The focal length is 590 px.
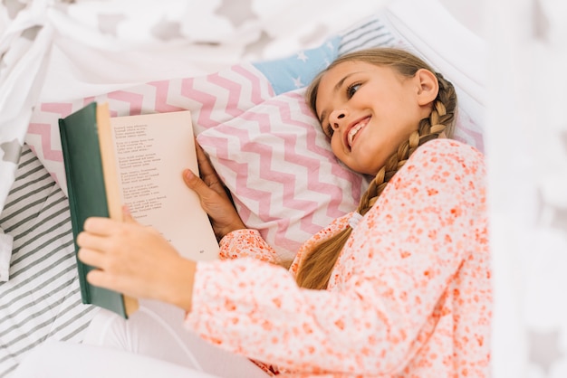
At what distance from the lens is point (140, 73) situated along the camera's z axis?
3.50 ft

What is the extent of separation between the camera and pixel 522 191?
1.92 feet

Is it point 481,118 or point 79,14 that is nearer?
point 79,14

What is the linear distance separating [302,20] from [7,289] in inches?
28.3

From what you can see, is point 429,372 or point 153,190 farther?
point 153,190

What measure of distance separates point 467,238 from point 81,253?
507 millimetres

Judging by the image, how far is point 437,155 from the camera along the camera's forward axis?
0.86 metres

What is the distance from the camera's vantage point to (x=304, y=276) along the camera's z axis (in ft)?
3.48

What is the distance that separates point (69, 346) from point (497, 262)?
23.1 inches

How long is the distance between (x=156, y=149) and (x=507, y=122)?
0.76m

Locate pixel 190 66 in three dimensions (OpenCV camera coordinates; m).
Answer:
(-0.17, -0.22, 1.07)

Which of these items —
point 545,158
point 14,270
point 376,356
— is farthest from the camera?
point 14,270

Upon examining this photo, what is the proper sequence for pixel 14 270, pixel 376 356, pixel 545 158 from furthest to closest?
1. pixel 14 270
2. pixel 376 356
3. pixel 545 158

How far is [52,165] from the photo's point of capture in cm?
115

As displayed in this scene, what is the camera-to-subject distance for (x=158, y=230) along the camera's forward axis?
3.78ft

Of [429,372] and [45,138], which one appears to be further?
[45,138]

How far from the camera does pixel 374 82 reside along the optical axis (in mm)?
1113

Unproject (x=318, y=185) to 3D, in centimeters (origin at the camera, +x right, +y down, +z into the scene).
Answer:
(7, -1, 121)

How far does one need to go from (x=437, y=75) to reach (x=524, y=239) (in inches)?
25.0

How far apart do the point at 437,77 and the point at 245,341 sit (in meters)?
0.69

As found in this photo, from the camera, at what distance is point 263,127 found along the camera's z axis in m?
1.23

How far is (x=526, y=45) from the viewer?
56 centimetres

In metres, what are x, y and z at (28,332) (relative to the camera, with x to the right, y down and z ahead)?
(-0.43, 0.24, 1.00)
